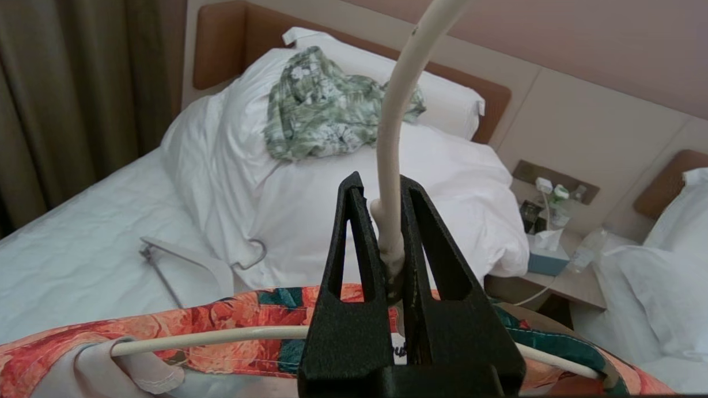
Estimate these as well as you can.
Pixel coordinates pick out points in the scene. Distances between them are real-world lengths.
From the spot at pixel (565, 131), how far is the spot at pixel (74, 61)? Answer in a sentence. I get 1.98m.
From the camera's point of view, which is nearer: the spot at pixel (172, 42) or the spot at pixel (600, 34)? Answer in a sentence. The nearer one is the spot at pixel (600, 34).
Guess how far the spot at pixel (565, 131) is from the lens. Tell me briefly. Roughly 1.48m.
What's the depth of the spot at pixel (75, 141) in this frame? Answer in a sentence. It's roughly 1.50m from the lens.
